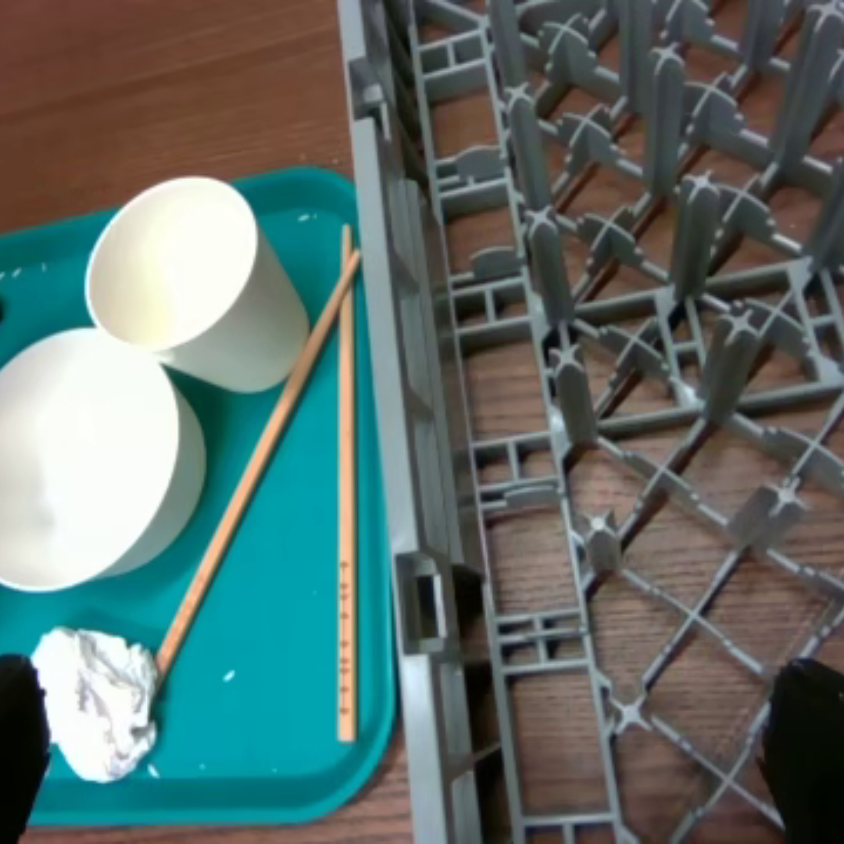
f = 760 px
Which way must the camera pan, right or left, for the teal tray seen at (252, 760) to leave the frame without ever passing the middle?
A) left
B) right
B)
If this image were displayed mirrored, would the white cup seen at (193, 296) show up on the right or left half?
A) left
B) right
B)
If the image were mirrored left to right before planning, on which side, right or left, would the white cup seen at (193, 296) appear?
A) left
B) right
B)
